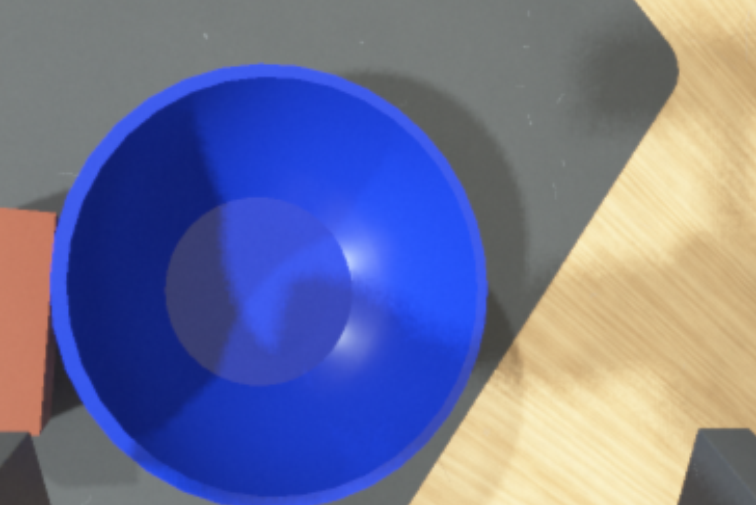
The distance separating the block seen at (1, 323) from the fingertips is 9.3 cm.
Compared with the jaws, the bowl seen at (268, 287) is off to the left.
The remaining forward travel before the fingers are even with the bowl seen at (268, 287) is 8.6 cm.
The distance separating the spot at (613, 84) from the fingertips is 20.2 cm.
